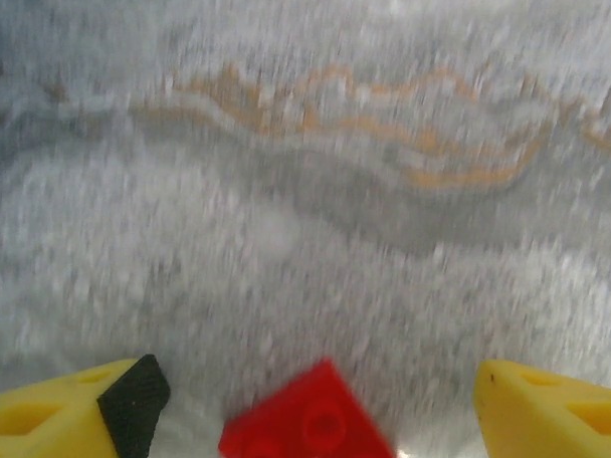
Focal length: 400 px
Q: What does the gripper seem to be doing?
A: Reaching to grasp a small block.
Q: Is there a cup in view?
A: No, there's no cup.
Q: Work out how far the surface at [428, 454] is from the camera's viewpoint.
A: 3.8 inches.
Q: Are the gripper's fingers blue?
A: No, they're mainly yellow.
